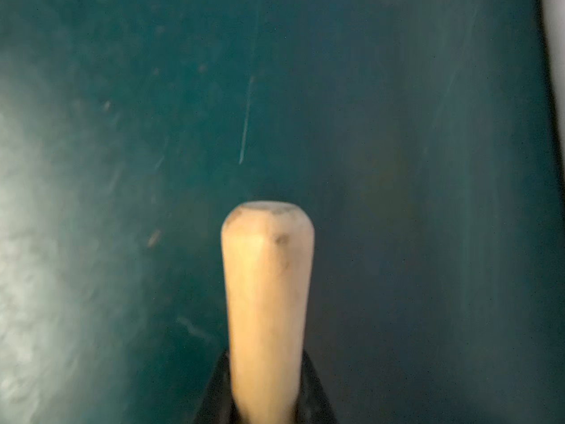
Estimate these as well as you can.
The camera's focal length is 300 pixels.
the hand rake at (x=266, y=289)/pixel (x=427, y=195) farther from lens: pixel (x=427, y=195)
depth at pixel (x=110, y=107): 8.5 centimetres
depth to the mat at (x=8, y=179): 7.5 centimetres
